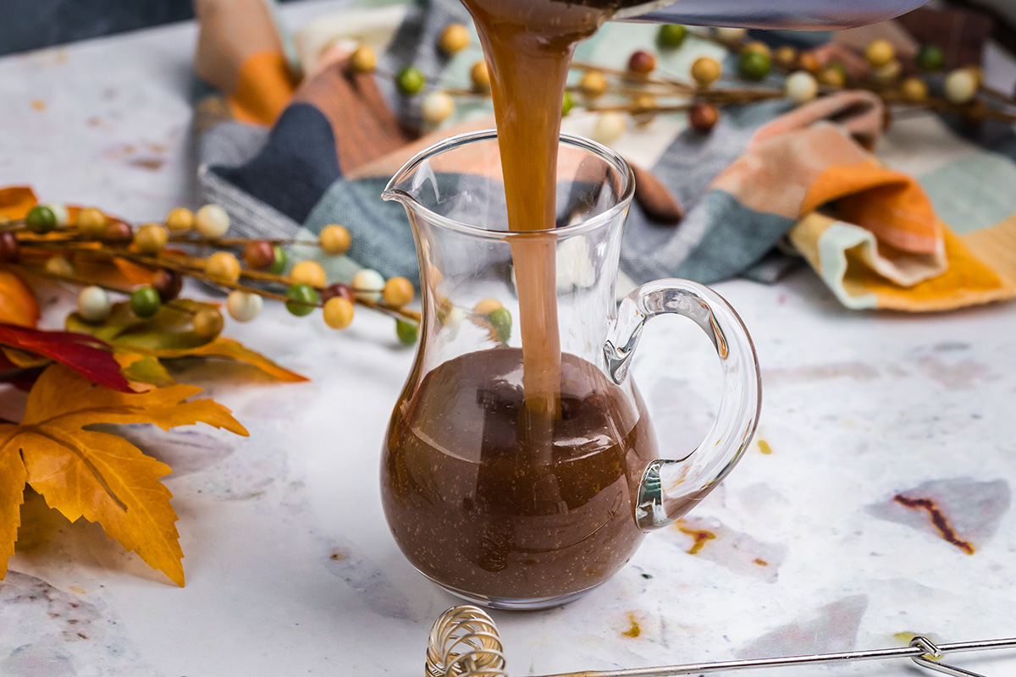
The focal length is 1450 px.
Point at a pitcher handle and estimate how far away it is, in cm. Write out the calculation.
Location: (733, 405)
Edge pixels: (687, 281), (692, 507)
Size in the image = √((692 - 687)² + (507 - 281)²) = 226 px
Real size ≈ 6.2 cm
Depth = focal length · real size / size in the image = 1450 · 6.2 / 226 = 39.8 cm
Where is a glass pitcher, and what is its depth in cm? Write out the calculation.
Location: (474, 386)
Edge pixels: (491, 130), (552, 605)
Size in the image = √((552 - 491)² + (605 - 130)²) = 479 px
Real size ≈ 13.1 cm
Depth = focal length · real size / size in the image = 1450 · 13.1 / 479 = 39.7 cm
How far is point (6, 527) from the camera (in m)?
0.414
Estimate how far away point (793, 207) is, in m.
0.578
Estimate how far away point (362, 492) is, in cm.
46.8
